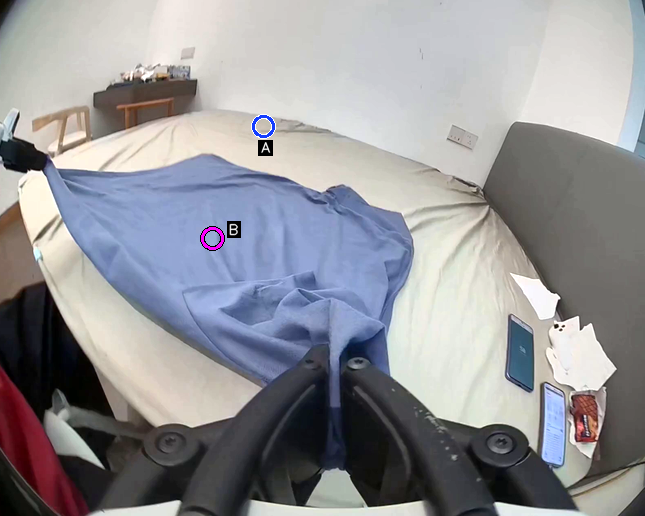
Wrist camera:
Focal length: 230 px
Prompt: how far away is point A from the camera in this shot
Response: 1.098m

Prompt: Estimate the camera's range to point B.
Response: 0.343m

